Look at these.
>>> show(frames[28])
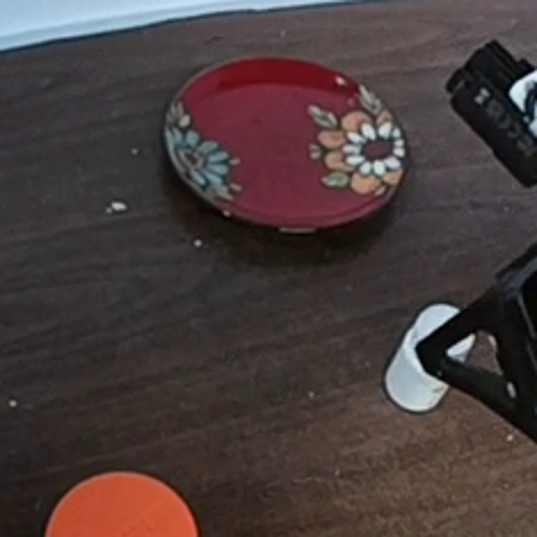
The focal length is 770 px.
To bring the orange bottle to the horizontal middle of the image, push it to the right.
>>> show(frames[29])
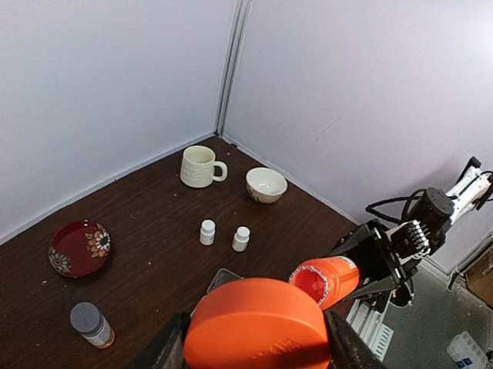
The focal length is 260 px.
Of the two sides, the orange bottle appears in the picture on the right.
